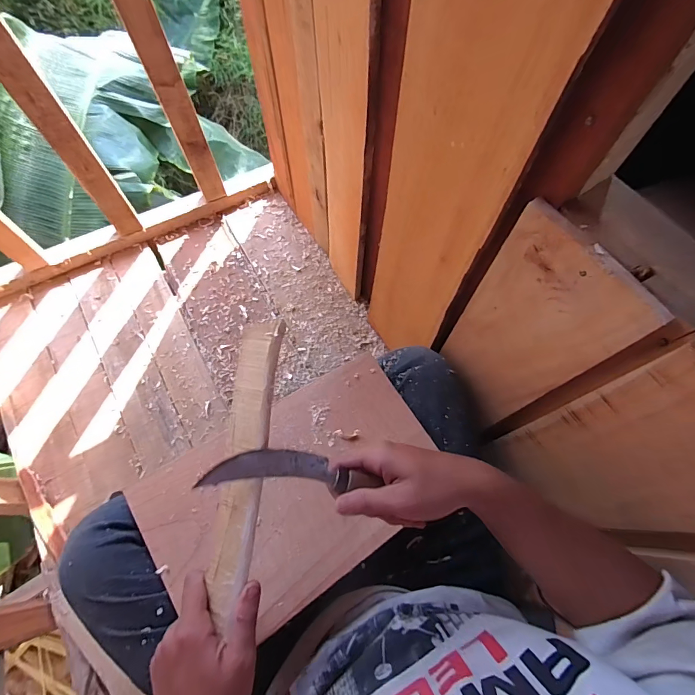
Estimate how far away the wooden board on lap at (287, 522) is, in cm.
43.9
